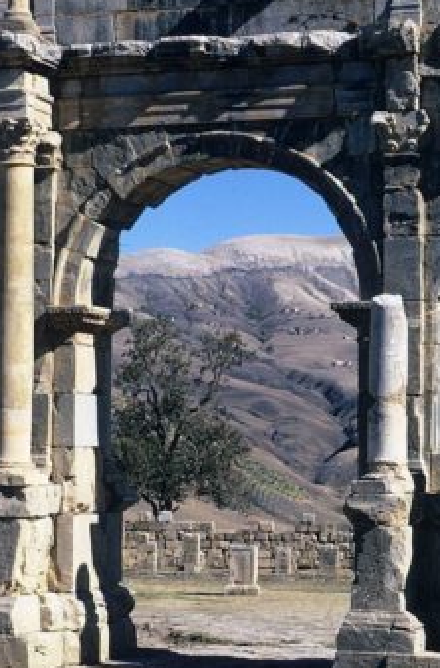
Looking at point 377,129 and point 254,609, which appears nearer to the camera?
point 377,129

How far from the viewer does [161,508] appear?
3625 cm

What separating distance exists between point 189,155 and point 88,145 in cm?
104

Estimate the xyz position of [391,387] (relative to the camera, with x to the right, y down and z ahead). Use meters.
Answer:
(1.44, 0.45, 15.28)

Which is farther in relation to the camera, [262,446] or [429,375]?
[262,446]

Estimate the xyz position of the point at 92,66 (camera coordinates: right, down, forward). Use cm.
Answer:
(-118, -247, 1687)

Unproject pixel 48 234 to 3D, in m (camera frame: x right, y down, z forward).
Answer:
(-1.59, -0.92, 16.99)

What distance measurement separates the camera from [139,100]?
55.2 feet

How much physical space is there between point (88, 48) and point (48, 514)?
14.0ft

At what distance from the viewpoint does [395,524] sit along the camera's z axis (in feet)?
49.5

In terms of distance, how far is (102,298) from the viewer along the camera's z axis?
17409 millimetres

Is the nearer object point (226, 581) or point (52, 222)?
point (52, 222)

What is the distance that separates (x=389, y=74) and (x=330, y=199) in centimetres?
125

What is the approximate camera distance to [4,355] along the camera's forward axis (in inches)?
650

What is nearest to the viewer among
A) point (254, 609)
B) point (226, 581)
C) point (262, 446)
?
point (254, 609)

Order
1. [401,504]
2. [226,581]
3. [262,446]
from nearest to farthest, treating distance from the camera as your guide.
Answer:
[401,504]
[226,581]
[262,446]

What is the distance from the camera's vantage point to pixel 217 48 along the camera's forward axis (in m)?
16.3

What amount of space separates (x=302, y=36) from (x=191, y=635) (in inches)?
270

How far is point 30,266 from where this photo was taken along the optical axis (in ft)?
54.6

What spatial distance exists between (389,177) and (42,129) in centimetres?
330

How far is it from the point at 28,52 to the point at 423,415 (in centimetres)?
482

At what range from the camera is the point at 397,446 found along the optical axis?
50.2ft

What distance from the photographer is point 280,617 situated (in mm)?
22486
